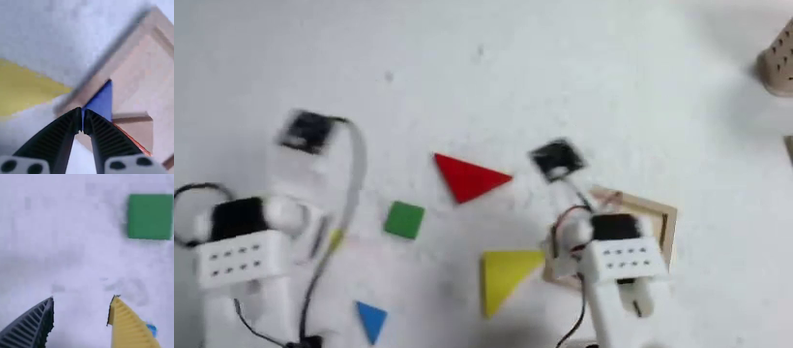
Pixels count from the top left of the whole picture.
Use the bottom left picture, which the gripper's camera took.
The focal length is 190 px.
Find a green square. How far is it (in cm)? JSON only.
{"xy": [149, 215], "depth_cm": 15.7}
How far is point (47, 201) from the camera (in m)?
0.17
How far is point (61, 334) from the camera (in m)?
0.20
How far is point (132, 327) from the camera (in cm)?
9.9
